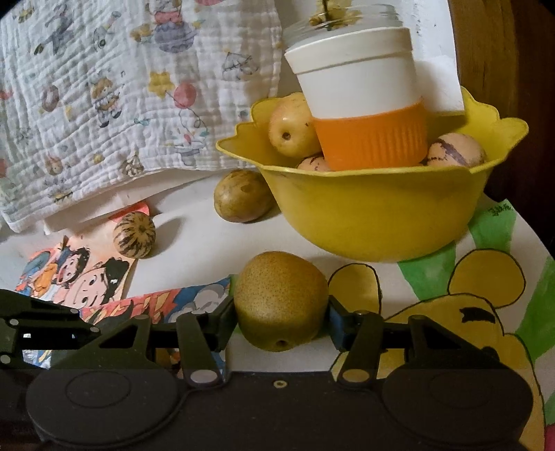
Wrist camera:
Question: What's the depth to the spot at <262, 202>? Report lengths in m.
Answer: It's about 0.245 m away.

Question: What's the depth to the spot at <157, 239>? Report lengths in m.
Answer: It's about 0.287 m away.

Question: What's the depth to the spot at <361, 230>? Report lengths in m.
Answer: It's about 0.140 m away.

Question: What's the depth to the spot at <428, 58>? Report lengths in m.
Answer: It's about 0.146 m away.

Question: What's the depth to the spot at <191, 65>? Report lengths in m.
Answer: It's about 0.193 m away.

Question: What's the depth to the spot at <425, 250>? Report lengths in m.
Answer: It's about 0.151 m away.

